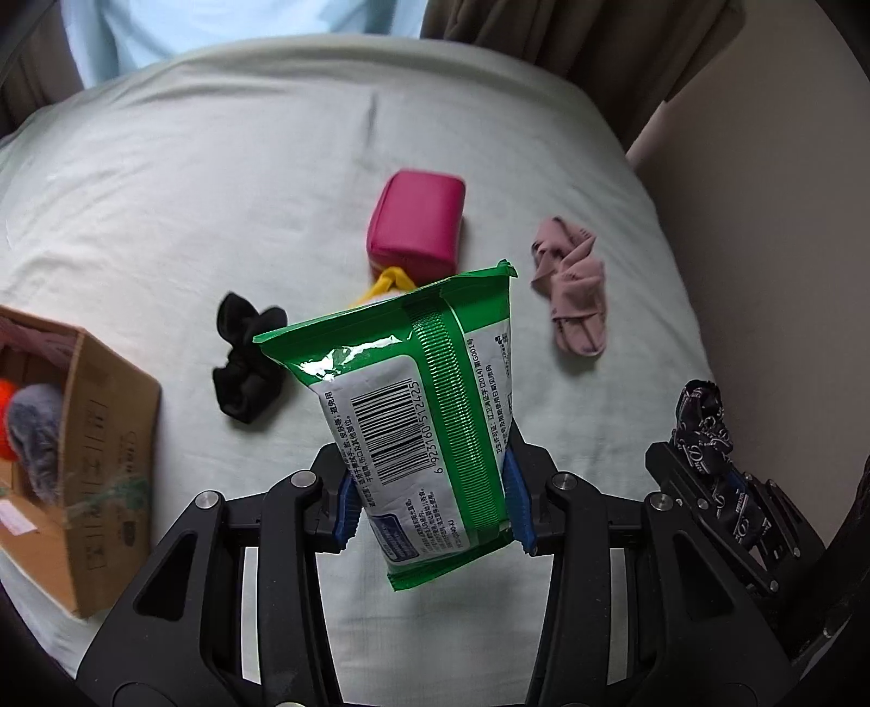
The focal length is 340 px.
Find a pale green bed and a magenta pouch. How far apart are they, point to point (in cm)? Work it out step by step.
Pale green bed: pixel (218, 179), depth ~ 25.5 cm
Magenta pouch: pixel (416, 223), depth ~ 23.3 cm
Gap in the image plane ~ 21.6 cm
Depth gap = 25.5 - 23.3 = 2.2 cm
Total distance = sqrt(gap in the image plane**2 + depth gap**2) = sqrt(21.6**2 + 2.2**2) = 21.7 cm
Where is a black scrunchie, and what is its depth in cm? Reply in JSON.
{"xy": [247, 355], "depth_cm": 17.9}
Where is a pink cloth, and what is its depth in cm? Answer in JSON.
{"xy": [574, 283], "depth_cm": 24.1}
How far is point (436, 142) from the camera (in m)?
0.335
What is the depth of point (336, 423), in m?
0.077
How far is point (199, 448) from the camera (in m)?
0.169
